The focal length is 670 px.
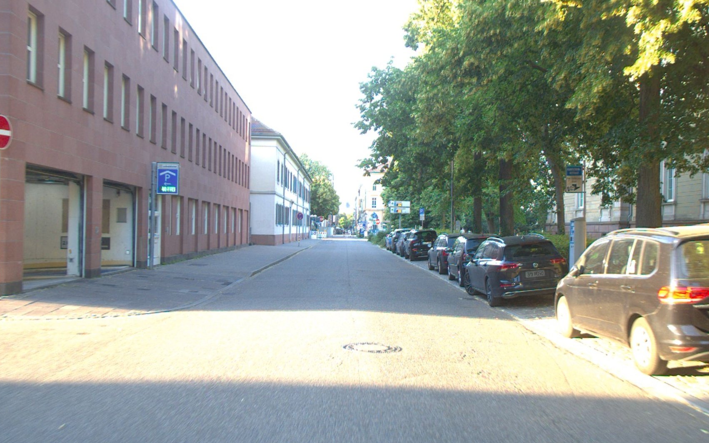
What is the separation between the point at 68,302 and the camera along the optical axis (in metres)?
12.7

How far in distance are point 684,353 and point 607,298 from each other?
179cm

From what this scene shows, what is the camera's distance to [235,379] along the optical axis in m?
6.87

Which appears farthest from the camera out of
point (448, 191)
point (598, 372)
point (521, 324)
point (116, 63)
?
point (448, 191)

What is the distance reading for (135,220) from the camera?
2174 centimetres

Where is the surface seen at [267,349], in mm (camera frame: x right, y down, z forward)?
(-1083, 1514, 8348)

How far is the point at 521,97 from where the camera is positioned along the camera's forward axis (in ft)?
60.8

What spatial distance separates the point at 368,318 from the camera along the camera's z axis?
11.3 m

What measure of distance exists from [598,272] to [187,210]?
2168cm

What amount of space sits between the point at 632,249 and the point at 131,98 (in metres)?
16.1

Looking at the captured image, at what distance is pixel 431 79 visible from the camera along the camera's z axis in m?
15.8

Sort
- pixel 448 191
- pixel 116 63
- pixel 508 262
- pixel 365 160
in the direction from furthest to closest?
pixel 448 191, pixel 365 160, pixel 116 63, pixel 508 262

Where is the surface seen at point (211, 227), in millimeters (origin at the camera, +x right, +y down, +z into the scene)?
(-7179, 311, 33972)

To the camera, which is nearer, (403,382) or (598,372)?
(403,382)

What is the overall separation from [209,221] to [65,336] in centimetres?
2470

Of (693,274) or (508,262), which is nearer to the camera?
(693,274)

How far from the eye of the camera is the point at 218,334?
9.53 meters

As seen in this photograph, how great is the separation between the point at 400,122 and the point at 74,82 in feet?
64.1

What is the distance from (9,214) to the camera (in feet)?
41.8

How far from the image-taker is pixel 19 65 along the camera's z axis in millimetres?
13062

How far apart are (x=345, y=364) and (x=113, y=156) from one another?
13332mm

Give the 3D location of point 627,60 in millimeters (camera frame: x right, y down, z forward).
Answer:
(5959, -3365, 14647)
